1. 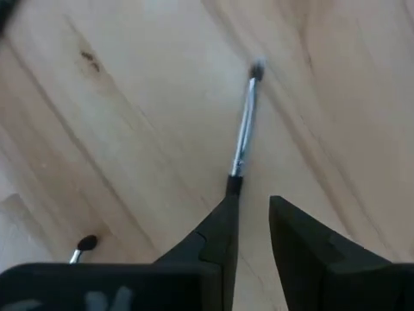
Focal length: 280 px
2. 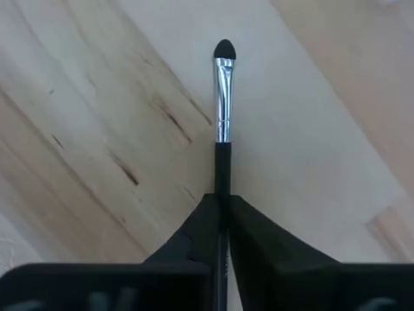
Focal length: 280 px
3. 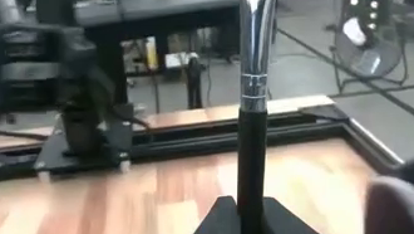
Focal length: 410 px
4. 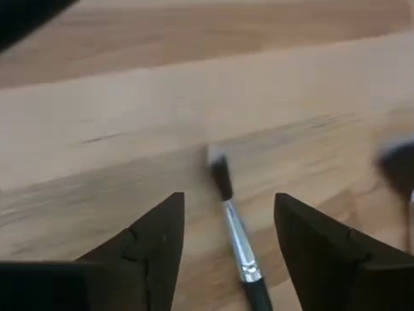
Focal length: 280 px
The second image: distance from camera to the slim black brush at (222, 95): 10.3 centimetres
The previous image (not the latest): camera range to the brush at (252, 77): 8.8 centimetres
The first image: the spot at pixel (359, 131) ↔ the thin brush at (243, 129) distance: 5.1 centimetres
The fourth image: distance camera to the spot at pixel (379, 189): 18.4 centimetres
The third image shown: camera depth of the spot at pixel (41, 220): 45.1 centimetres
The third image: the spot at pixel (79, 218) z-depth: 44.9 centimetres
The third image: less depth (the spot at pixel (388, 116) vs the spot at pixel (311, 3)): the spot at pixel (388, 116)
